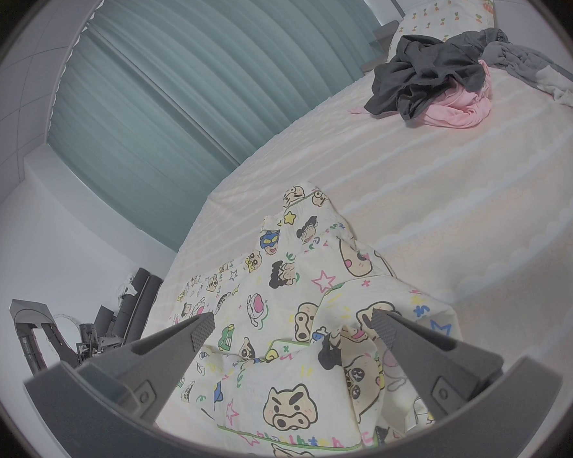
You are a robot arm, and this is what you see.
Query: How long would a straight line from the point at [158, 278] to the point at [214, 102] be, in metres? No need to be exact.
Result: approximately 2.05 metres
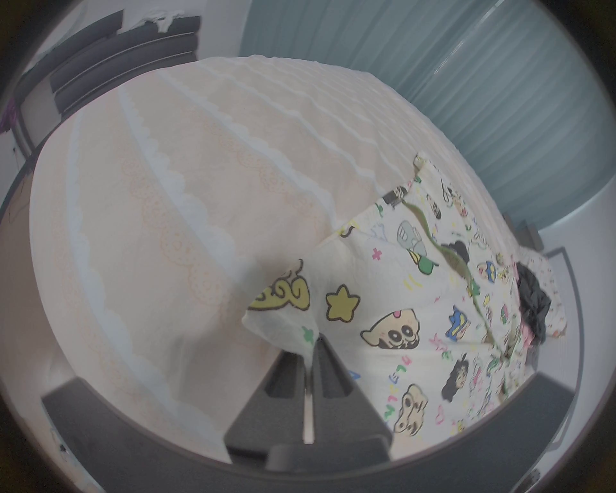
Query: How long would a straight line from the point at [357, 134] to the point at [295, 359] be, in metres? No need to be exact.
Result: approximately 0.26 metres
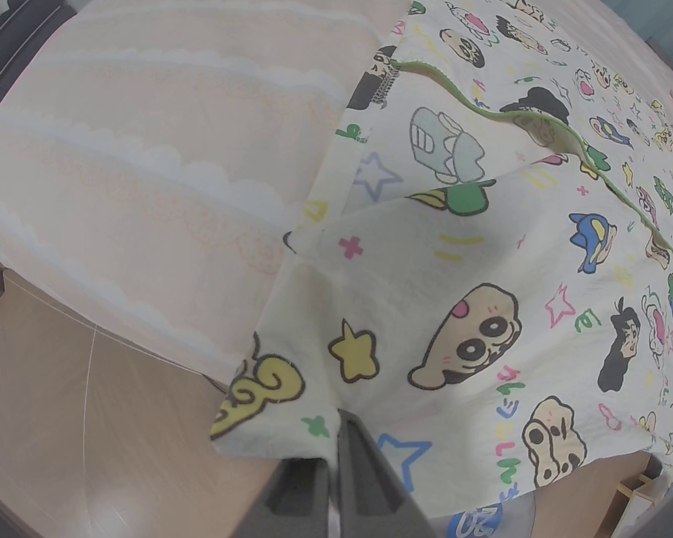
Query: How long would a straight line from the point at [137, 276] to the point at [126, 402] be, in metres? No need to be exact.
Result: approximately 0.49 metres
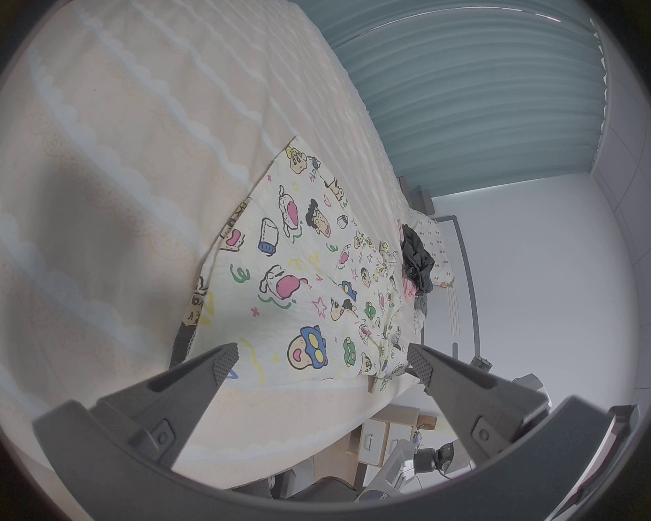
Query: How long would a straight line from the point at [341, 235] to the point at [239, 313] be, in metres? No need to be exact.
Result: approximately 0.23 metres
